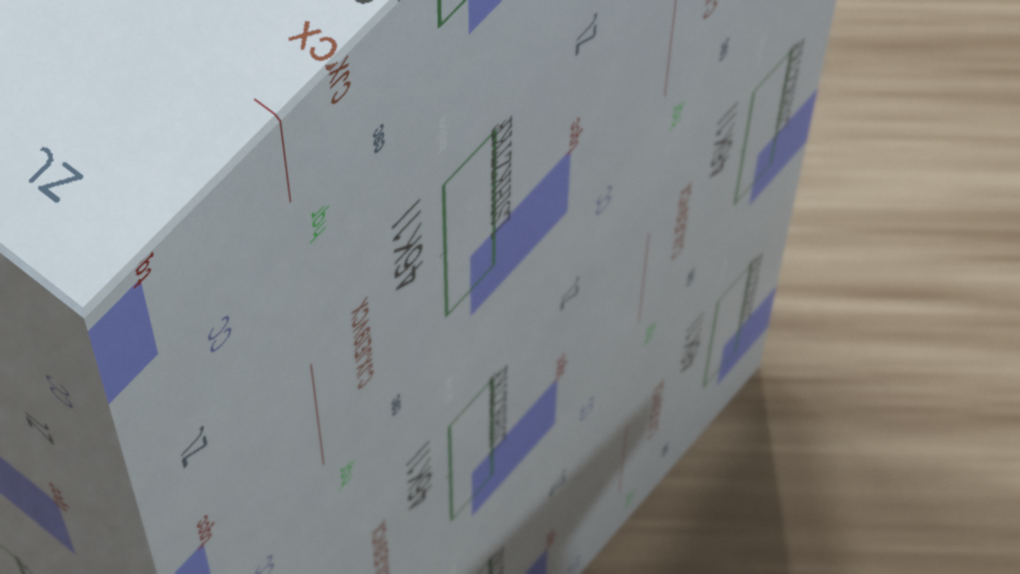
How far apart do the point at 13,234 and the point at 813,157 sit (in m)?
0.394

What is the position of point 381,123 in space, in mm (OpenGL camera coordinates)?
(-18, 22, -386)

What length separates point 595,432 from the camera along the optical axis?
594 mm

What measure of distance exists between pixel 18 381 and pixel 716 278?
0.773ft

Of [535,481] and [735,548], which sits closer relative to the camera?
[535,481]

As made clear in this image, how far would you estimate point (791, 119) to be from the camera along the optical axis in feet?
1.867

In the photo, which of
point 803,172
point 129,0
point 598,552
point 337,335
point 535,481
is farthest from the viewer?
point 803,172

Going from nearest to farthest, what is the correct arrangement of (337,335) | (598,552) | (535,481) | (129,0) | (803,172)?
(129,0)
(337,335)
(535,481)
(598,552)
(803,172)

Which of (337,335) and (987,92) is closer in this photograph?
(337,335)

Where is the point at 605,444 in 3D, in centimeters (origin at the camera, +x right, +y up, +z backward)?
(2.0, -3.4, -60.7)

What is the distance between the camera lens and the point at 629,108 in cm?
47.5

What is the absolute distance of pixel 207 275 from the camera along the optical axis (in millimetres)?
368

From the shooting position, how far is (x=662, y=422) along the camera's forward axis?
2.100ft

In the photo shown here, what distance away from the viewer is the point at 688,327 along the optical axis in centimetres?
60.5

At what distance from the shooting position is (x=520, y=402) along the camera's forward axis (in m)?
0.531

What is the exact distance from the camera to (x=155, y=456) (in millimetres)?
392

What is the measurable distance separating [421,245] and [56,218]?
9.2 cm

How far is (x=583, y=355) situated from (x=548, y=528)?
0.075 m

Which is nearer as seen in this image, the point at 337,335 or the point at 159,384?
the point at 159,384

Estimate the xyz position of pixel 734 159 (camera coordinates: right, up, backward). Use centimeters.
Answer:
(4.4, 2.5, -55.1)

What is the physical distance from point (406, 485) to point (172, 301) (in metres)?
0.144

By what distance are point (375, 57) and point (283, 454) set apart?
0.088 metres

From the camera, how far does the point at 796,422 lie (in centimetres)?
68.4
